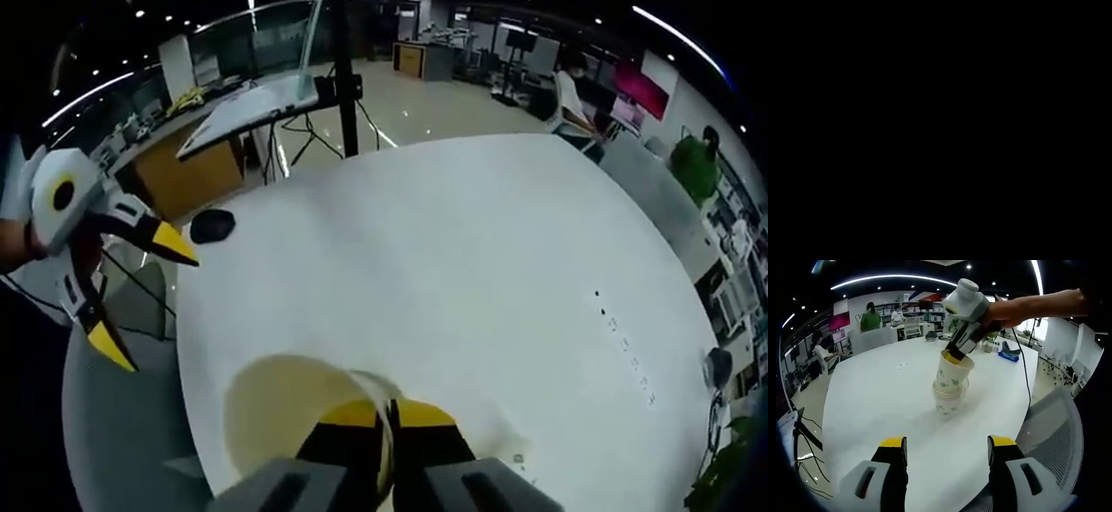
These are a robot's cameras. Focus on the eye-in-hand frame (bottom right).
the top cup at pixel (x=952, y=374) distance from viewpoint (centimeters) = 21.9
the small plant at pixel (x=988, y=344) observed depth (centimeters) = 81.5
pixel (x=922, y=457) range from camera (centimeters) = 21.3
